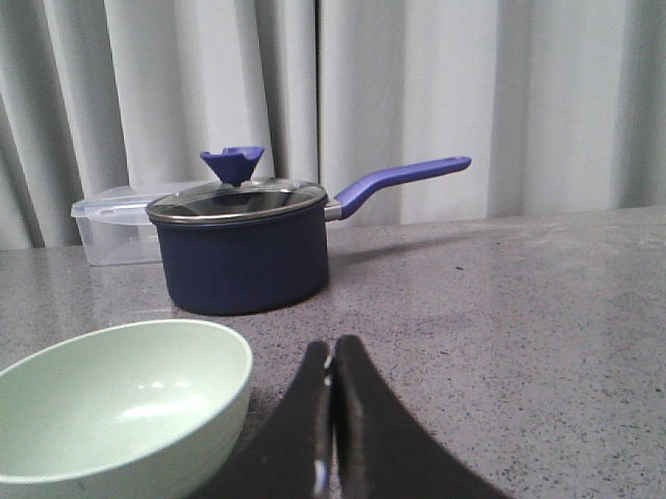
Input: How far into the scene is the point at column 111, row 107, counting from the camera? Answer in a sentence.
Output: Measured from the camera, the point at column 111, row 107 is 72.3 centimetres away.
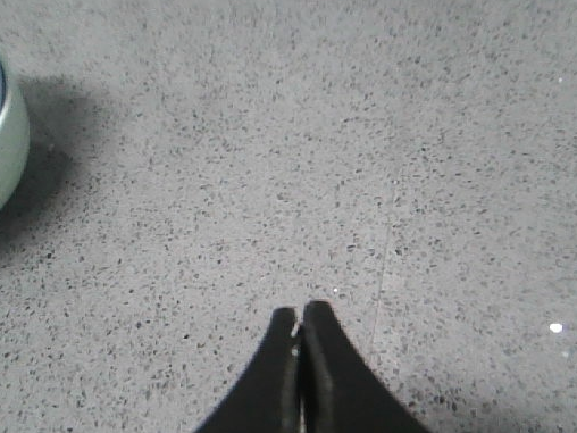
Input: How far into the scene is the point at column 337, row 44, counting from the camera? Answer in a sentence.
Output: Measured from the camera, the point at column 337, row 44 is 33.1 centimetres away.
